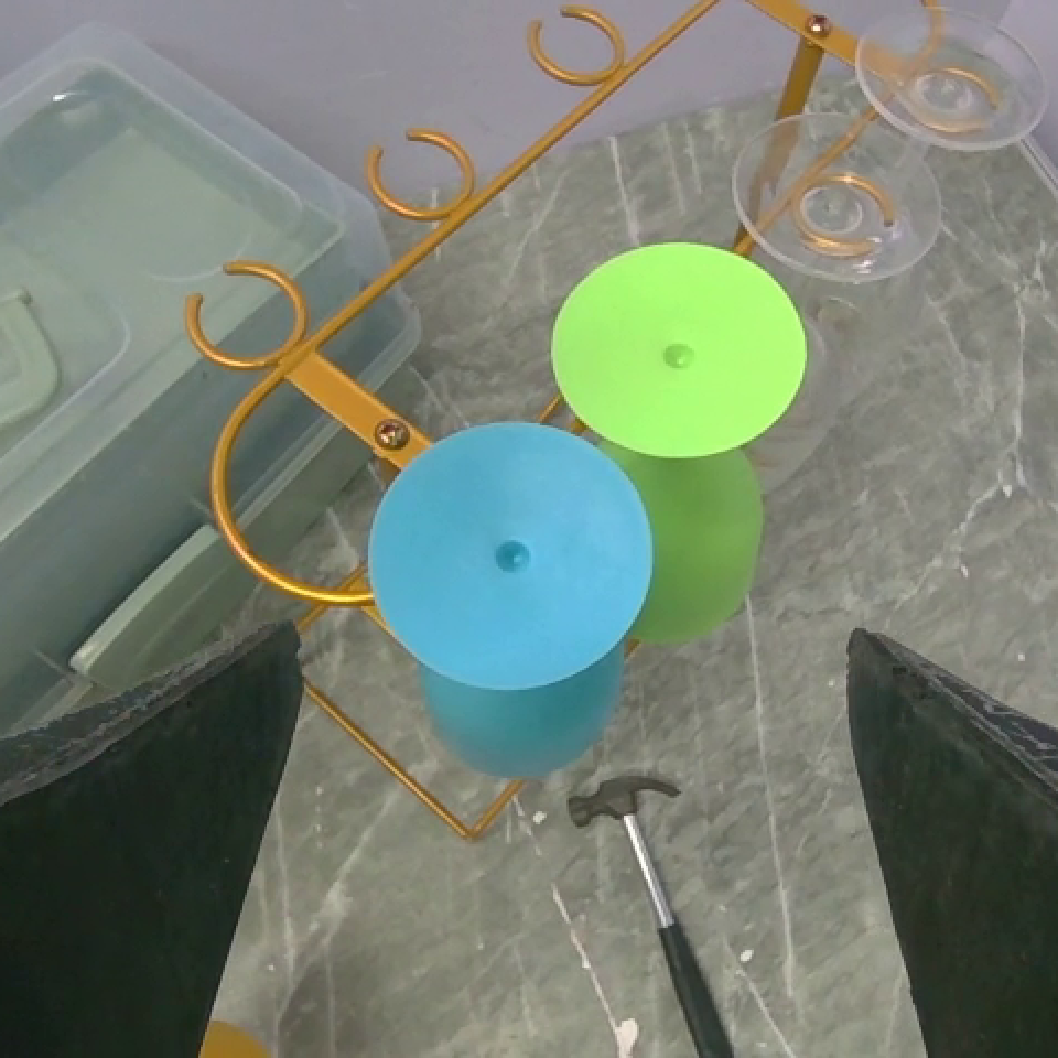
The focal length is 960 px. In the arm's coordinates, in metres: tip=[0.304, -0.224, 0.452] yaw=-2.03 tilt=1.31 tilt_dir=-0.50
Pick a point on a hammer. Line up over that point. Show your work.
Hammer: pixel (613, 799)
Going straight down, the gripper lands at: (491, 875)
Error right in the picture ≈ 0.068 m
Error up in the picture ≈ 0.043 m
Picture right, in the arm's axes = (cos(yaw), sin(yaw)) = (cos(-2.03), sin(-2.03)) = (-0.443, -0.896)
Picture up, in the arm's axes = (-sin(yaw), cos(yaw)) = (0.896, -0.443)
Move = error right × picture right + error up × picture up = 0.068 × (-0.443, -0.896) + 0.043 × (0.896, -0.443) = (0.008, -0.080) m
Target = tip + move = (0.304, -0.224) + (0.008, -0.080) = (0.312, -0.304) m
Distance to move = √(0.008² + (-0.080)²) = 0.080 m
Lined up before the move (within 0.02 m)? 0.080 ≥ 0.02, so no
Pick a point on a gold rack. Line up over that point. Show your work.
Gold rack: pixel (296, 364)
Going straight down, the gripper lands at: (491, 875)
Error right in the picture ≈ -0.073 m
Error up in the picture ≈ 0.113 m
Picture right, in the arm's axes = (cos(yaw), sin(yaw)) = (cos(-2.03), sin(-2.03)) = (-0.443, -0.896)
Picture up, in the arm's axes = (-sin(yaw), cos(yaw)) = (0.896, -0.443)
Move = error right × picture right + error up × picture up = -0.073 × (-0.443, -0.896) + 0.113 × (0.896, -0.443) = (0.134, 0.015) m
Target = tip + move = (0.304, -0.224) + (0.134, 0.015) = (0.438, -0.209) m
Distance to move = √(0.134² + 0.015²) = 0.135 m
Lined up before the move (within 0.02 m)? 0.135 ≥ 0.02, so no
